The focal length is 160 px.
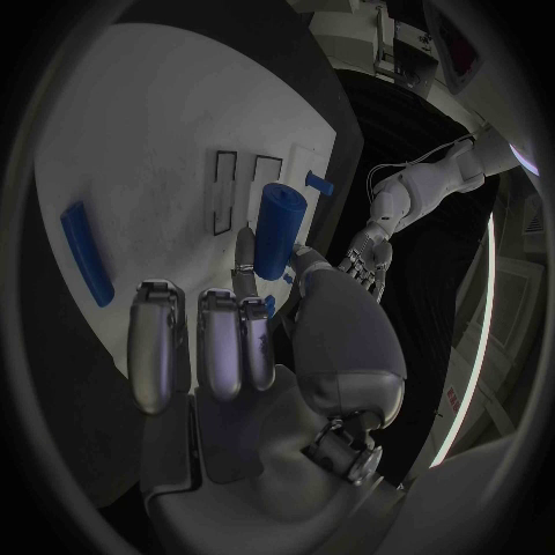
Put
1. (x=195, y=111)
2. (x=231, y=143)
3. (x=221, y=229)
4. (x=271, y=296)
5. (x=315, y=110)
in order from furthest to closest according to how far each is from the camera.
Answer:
(x=271, y=296), (x=315, y=110), (x=221, y=229), (x=231, y=143), (x=195, y=111)

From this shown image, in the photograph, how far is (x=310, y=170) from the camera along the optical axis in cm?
22.5

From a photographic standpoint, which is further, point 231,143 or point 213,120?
point 231,143

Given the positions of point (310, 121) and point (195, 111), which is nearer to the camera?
point (195, 111)

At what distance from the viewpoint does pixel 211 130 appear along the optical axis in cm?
8.8

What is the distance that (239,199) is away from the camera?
131 mm

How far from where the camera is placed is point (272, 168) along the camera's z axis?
0.451 feet

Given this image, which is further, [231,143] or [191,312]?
[191,312]

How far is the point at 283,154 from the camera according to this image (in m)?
0.164

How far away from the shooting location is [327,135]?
0.232 metres

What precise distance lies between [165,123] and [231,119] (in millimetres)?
53

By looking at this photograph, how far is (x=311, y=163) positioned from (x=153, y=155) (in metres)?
0.224

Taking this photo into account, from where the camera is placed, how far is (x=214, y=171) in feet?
0.352

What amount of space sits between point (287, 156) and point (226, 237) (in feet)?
0.364

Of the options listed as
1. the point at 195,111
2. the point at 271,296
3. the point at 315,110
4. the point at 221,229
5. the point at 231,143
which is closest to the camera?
the point at 195,111

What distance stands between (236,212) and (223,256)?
0.042m

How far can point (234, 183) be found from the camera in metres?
0.119

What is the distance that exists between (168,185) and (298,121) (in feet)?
0.544

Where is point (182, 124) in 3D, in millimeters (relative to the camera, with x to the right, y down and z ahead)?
(-57, -77, 71)

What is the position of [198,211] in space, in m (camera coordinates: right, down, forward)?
(-0.059, -0.041, 0.111)

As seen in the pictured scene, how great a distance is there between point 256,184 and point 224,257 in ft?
0.223

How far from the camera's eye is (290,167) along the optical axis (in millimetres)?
184

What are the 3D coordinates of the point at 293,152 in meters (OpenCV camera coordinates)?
(0.026, -0.128, 0.176)
